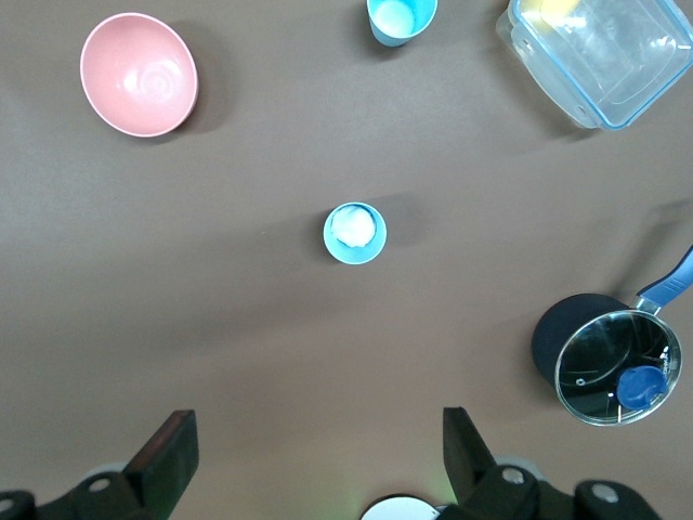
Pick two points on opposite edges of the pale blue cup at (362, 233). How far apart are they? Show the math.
Actual size ≈ 8.2 cm
Edge pixels: (324, 233), (386, 233)
Size in pixels = 386 − 324 = 62 px
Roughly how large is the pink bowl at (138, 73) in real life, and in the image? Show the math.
Actual size ≈ 13.5 cm
Edge pixels: (99, 114), (178, 35)
Size in pixels = √((178 − 99)² + (114 − 35)²) = 112 px
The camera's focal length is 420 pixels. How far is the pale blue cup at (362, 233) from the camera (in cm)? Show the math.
Depth = focal length × actual size ÷ size in pixels = 420 × 8.2 ÷ 62 = 55.5 cm
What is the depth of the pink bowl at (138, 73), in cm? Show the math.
Depth = focal length × actual size ÷ size in pixels = 420 × 13.5 ÷ 112 = 50.6 cm
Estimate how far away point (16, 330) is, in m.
0.614
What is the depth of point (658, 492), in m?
0.710
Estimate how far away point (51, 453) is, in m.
0.667
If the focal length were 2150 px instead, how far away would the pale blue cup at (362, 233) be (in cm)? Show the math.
Depth = focal length × actual size ÷ size in pixels = 2150 × 8.2 ÷ 62 = 284.4 cm
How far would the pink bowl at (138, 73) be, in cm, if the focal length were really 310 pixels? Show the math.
Depth = focal length × actual size ÷ size in pixels = 310 × 13.5 ÷ 112 = 37.4 cm
